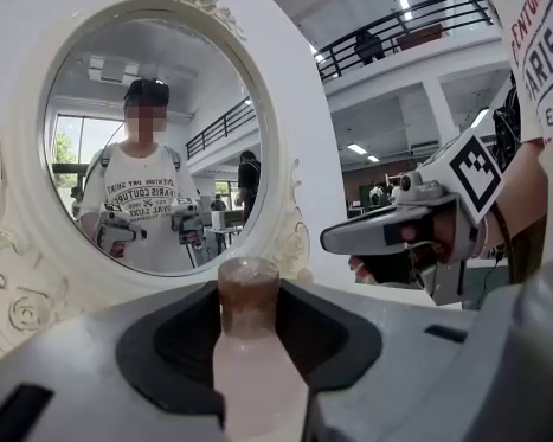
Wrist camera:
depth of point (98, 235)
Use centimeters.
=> Depth: 17.4 cm.
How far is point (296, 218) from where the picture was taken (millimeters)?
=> Around 485 mm.
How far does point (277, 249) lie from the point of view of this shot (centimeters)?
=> The camera is 43.0 cm from point (277, 249).
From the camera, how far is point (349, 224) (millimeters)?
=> 181 mm or so.
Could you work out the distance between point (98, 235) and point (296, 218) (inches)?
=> It's about 16.9 in.
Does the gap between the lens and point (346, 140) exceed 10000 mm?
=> No.
